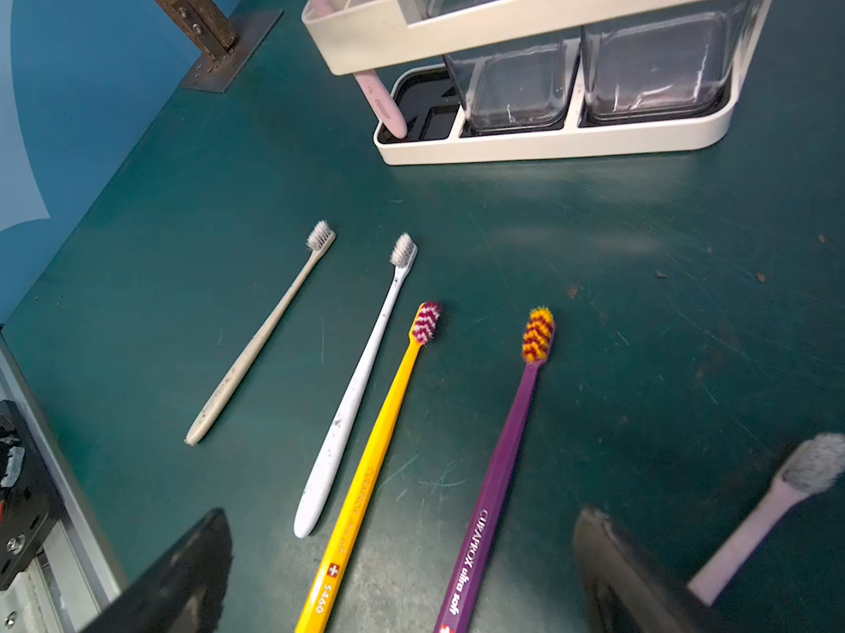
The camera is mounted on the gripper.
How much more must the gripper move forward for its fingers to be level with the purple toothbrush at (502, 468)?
7.3 cm
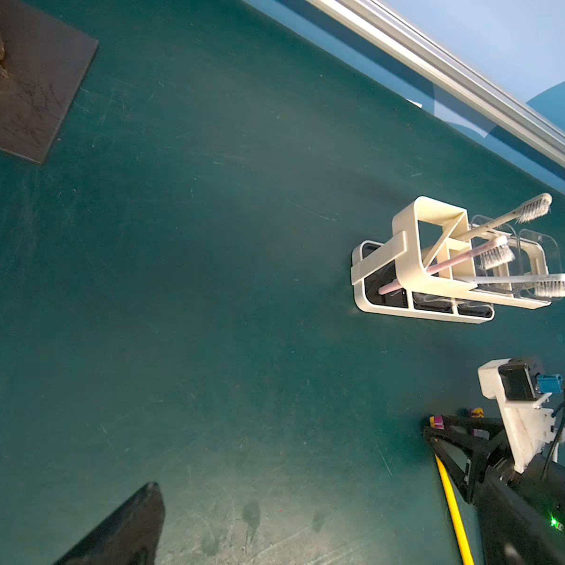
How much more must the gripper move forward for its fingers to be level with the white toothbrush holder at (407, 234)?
22.9 cm
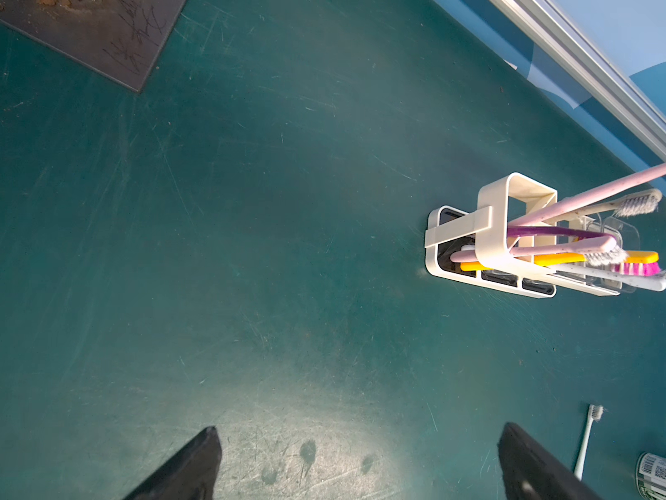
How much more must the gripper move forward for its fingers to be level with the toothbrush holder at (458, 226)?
21.7 cm
